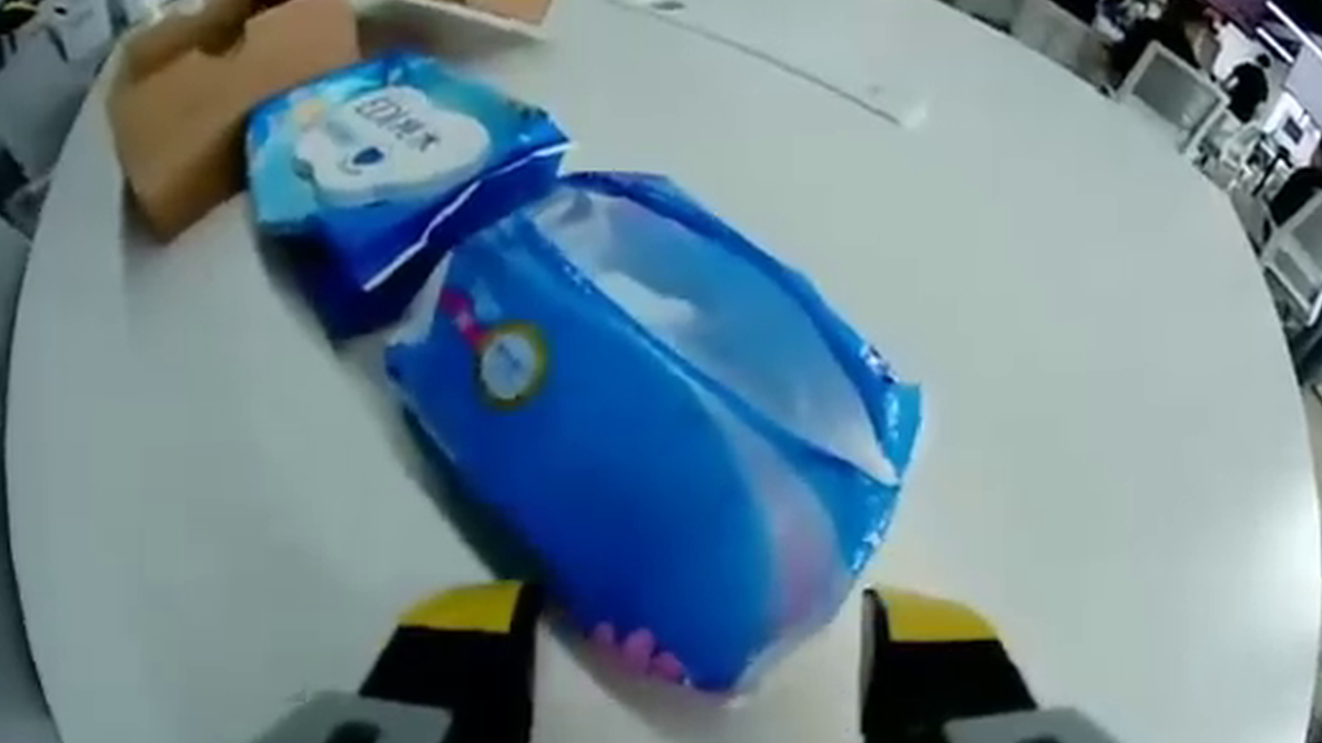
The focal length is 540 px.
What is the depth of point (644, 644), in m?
0.097
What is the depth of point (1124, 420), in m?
0.195
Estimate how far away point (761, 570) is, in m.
0.091
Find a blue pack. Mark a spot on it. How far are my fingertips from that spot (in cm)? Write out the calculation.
Where the fingertips would meet: at (742, 558), depth ≈ 12.8 cm
Blue pack: at (636, 384), depth ≈ 10.4 cm
Forward = object depth - fingertip depth = 10.4 - 12.8 = -2.4 cm
Right of the fingertips ≈ -2.3 cm
Down from the fingertips ≈ -4.6 cm
Straight-line distance = sqrt(forward^2 + right^2 + down^2) = sqrt((-2.4)^2 + (-2.3)^2 + (-4.6)^2) = 5.7 cm
